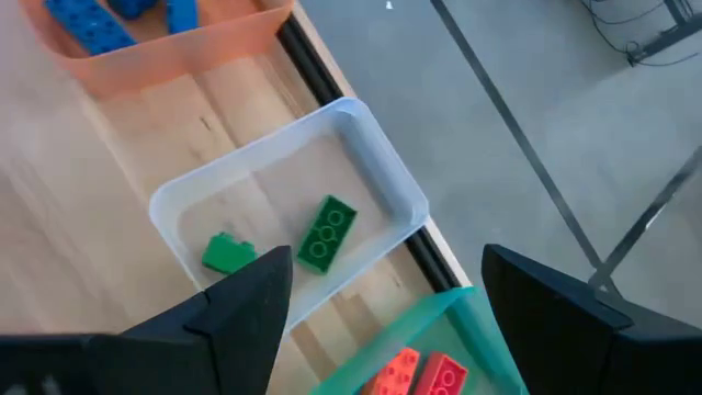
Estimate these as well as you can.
Moving from the red block at (444, 374) to the green block at (327, 232), does the horizontal pixel coordinate increase?
no
A pointer held at the green block at (327, 232) should indicate the red block at (444, 374). Which way in the image does it aim horizontally, right or left?
right
If the screen darkens row by row starting at the top, which of the green block at (327, 232) or the red block at (444, 374) goes dark first?
the green block
